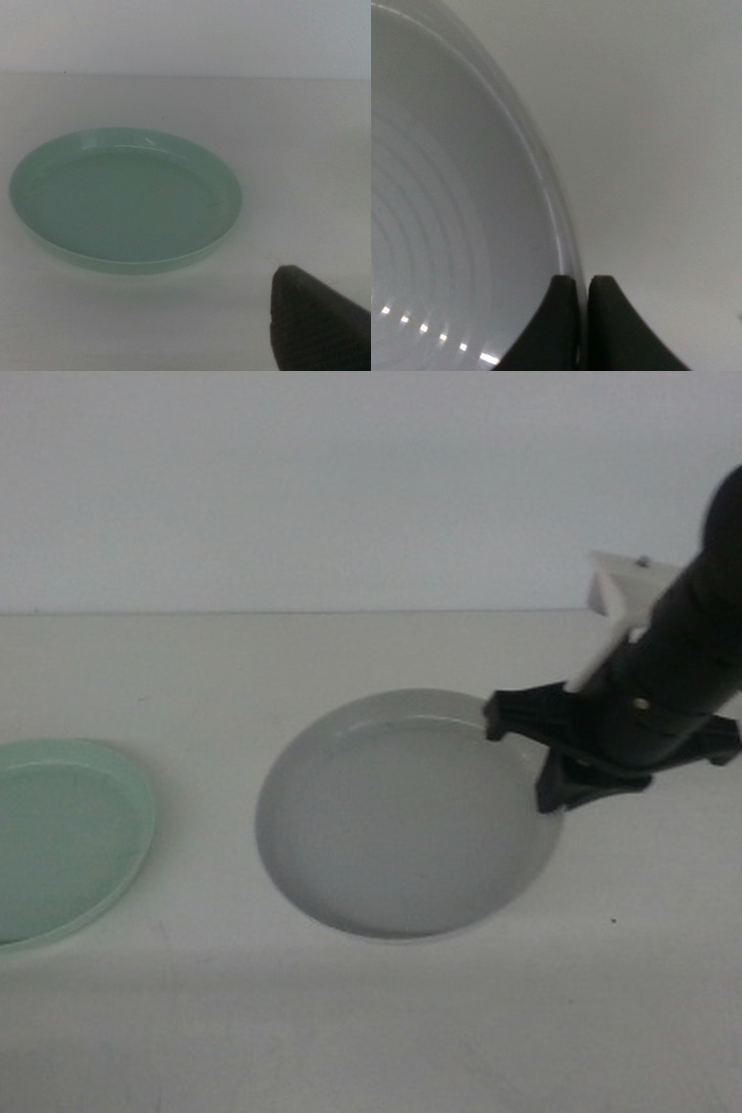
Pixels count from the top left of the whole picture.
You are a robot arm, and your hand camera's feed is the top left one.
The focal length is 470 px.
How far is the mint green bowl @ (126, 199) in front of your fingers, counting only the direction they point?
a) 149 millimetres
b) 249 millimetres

b

